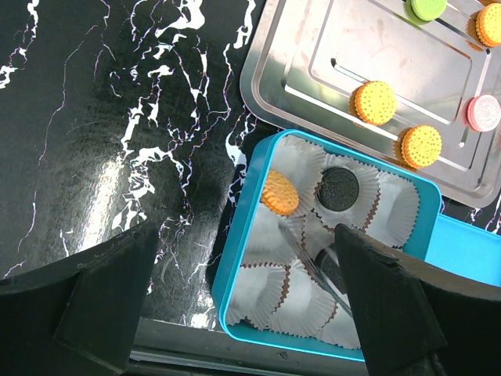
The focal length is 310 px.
Tell me if the tool tip is pointed at the metal tray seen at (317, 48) with no more than 4 centimetres of miss. Yes or no?
Answer: no
which way to nudge the arm for the orange cookie seen at (280, 197), left or right
Tell me briefly.
Answer: Should be right.
Looking at this frame, how far are the fingertips from the pink cookie seen at (484, 110), in centimetres? Roughly is fine. Tell me briefly.
Answer: Around 38 centimetres to the pink cookie seen at (484, 110).
Forward gap along the gripper's axis between gripper tips and the orange cookie seen at (280, 197), in centimetres? Roughly is fine. Tell me briefly.
Answer: Around 10 centimetres forward.
How far must the end effector move forward until its tips are level with the metal tray, in centimetres? Roughly is fine. Tell me briefly.
Answer: The metal tray: 24 centimetres.
